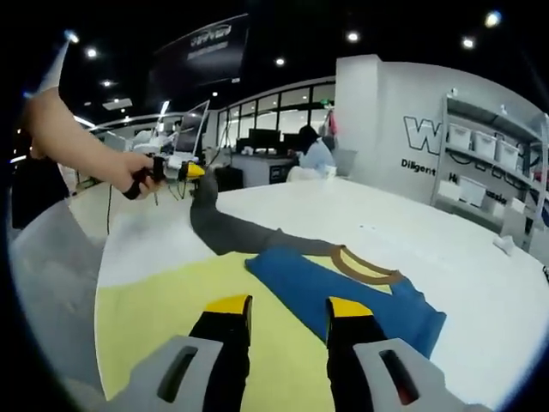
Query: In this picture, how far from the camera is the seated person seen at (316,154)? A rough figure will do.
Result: 2.0 meters
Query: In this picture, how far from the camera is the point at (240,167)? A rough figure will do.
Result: 2.6 meters
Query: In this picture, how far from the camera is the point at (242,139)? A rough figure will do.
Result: 2.7 meters
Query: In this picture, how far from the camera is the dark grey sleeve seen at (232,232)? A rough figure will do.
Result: 0.4 meters
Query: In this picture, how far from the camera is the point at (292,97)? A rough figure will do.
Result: 3.7 meters
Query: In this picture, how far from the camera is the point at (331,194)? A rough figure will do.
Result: 0.7 meters
